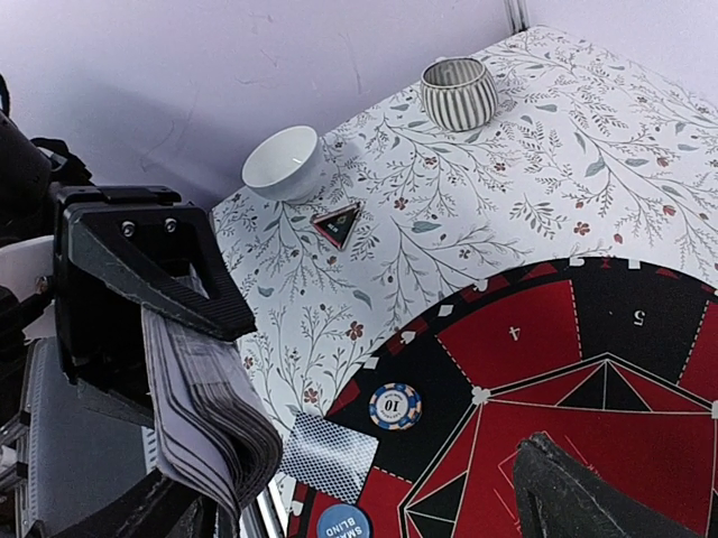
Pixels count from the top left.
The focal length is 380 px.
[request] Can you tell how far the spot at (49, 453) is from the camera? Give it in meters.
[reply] About 0.447 m.
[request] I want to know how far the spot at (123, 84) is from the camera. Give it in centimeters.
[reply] About 46.7 cm.
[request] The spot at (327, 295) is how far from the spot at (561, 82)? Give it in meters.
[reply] About 0.450 m.
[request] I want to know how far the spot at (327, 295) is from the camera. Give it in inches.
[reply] About 16.2 in.
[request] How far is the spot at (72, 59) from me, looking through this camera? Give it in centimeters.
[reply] About 40.4 cm.
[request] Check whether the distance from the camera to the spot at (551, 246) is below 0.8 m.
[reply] Yes.
